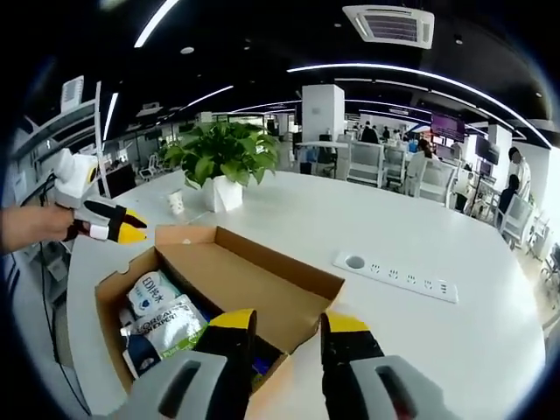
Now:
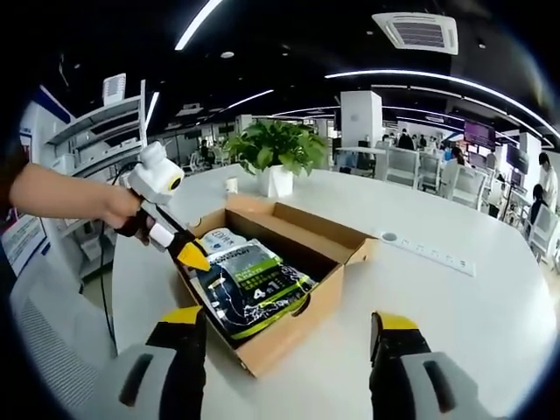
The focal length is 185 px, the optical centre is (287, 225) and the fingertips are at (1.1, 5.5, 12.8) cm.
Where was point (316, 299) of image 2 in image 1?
[261, 393]
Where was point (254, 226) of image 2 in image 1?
[180, 275]
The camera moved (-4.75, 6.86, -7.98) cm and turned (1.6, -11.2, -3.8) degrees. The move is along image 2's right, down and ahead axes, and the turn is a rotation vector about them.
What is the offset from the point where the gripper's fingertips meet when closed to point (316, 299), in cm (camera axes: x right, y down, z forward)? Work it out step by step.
In image 1: (261, 393)
Lens distortion: too large to triangulate
Estimated depth ~ 18.0 cm
Right of the camera ~ 3.0 cm
Down from the camera ~ 7.7 cm
Offset = (right, down, depth) - fingertips = (3.0, 7.7, 18.0) - (1.1, 5.5, 12.8) = (1.9, 2.2, 5.2) cm
If I closed now, would that point be between the fingertips? no
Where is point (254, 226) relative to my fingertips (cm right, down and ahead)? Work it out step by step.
In image 1: (180, 275)
Lens distortion: too large to triangulate
Estimated depth ~ 32.0 cm
Right of the camera = (x - centre x) * depth / focal length = (254 - 287) * 32.0 / 185 = -5.7 cm
Down from the camera = (y - centre y) * depth / focal length = (226 - 225) * 32.0 / 185 = 0.2 cm
Offset = (right, down, depth) - fingertips = (-5.7, 0.2, 32.0) - (1.1, 5.5, 12.8) = (-6.8, -5.3, 19.2) cm
If I closed now, would that point be between the fingertips? no
